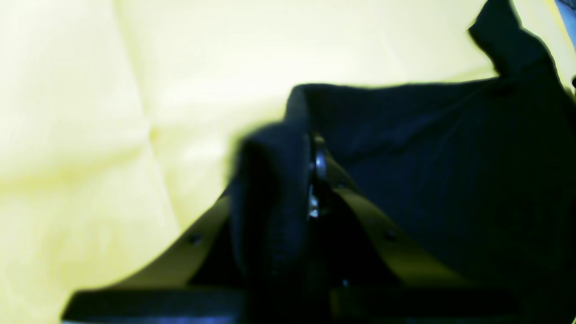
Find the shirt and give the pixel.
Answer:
[450, 180]

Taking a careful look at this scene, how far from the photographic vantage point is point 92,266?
6.07 inches
